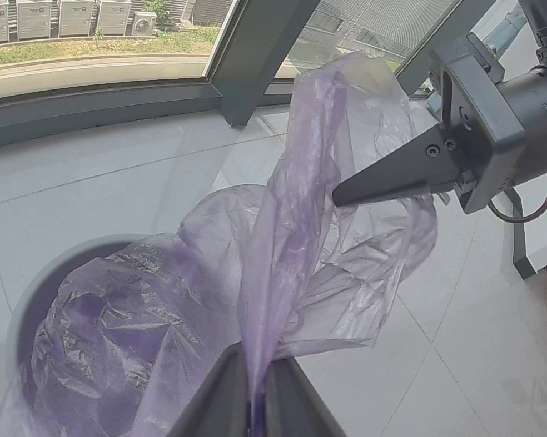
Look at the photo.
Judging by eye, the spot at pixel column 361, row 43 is 109.7 centimeters from the camera.
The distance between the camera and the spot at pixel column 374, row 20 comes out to 99.8 centimeters.
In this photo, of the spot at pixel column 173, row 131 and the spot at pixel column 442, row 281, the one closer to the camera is the spot at pixel column 173, row 131.
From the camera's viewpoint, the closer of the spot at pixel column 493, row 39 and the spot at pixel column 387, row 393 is the spot at pixel column 387, row 393.
